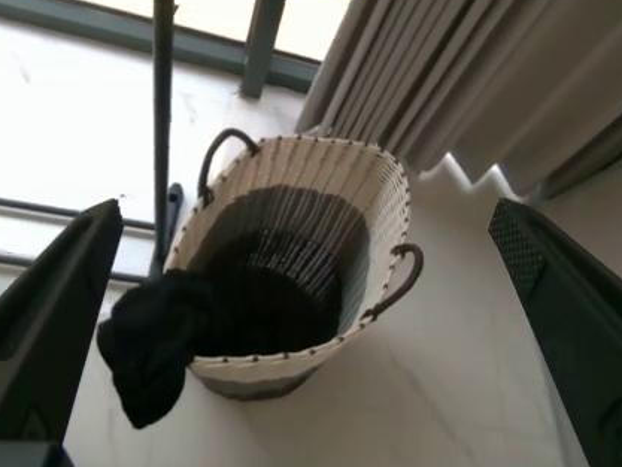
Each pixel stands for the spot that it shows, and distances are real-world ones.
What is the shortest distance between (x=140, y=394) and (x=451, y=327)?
0.806 m

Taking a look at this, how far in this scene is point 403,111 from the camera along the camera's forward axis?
1209 millimetres

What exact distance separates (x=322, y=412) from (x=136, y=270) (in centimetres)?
51.3

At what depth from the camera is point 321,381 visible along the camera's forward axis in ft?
3.551

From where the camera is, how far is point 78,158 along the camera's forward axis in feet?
3.528

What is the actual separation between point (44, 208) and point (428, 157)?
37.08 inches

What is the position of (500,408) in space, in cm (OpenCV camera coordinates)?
(44.6, 41.3, 118.3)

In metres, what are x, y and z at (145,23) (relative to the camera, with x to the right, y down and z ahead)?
(-0.418, -0.531, 1.164)

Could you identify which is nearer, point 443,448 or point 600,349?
point 600,349

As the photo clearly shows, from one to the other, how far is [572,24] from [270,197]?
659 mm

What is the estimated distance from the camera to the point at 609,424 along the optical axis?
147 mm

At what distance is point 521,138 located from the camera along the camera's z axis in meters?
1.189

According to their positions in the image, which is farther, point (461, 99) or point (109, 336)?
point (461, 99)

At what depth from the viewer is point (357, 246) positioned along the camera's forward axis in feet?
3.521

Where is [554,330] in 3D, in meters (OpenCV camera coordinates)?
(0.084, 0.034, 0.175)

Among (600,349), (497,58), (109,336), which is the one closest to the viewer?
(600,349)

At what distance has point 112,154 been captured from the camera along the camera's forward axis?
109.9 centimetres

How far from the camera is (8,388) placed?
0.110m

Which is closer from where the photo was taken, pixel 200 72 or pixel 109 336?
pixel 109 336

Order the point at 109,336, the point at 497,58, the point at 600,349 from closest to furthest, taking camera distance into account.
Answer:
1. the point at 600,349
2. the point at 109,336
3. the point at 497,58

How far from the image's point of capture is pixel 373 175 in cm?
96.6

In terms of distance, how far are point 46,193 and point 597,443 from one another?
1129 mm

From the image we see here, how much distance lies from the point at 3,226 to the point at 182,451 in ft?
2.030
